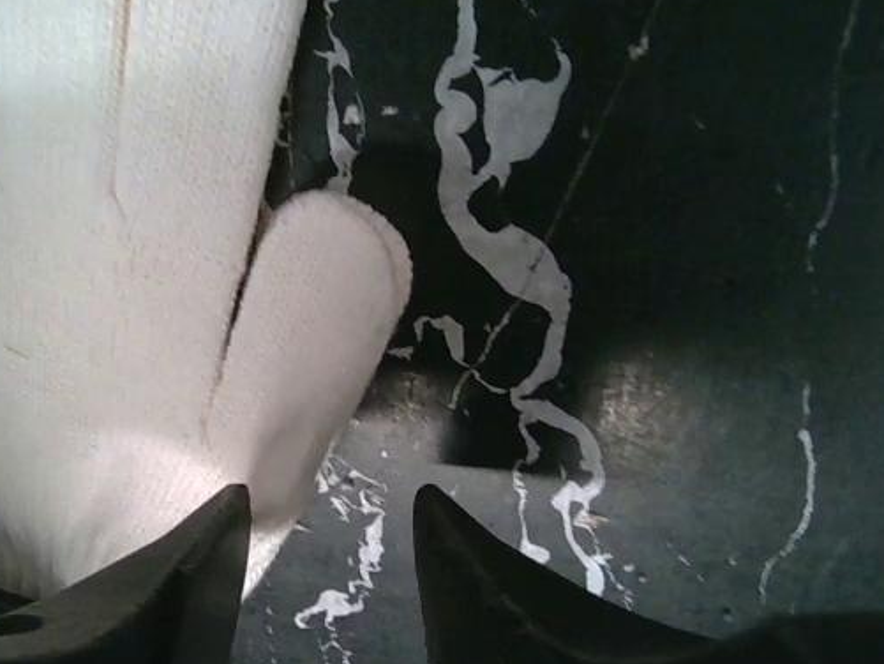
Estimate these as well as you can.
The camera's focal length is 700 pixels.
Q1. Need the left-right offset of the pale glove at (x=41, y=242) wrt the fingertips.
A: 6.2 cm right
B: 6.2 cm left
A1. B

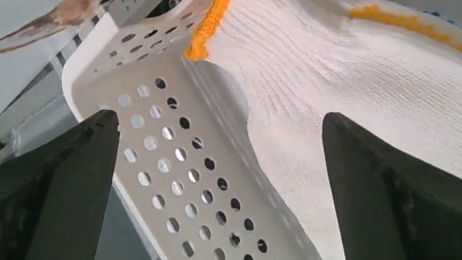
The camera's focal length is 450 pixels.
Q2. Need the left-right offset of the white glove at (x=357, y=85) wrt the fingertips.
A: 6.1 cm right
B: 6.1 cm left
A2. A

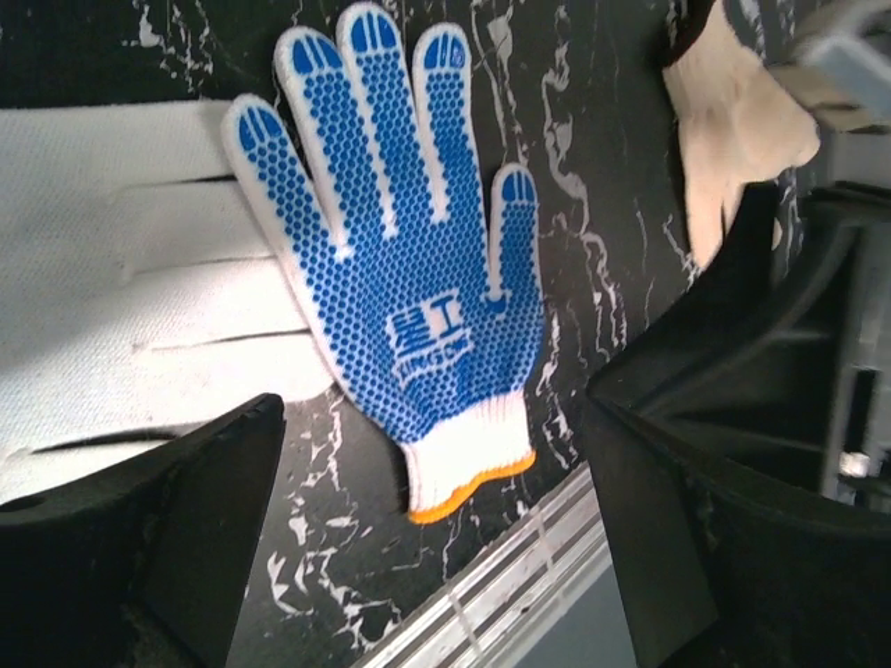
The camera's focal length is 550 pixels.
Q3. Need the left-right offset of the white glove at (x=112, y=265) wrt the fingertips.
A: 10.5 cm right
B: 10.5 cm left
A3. B

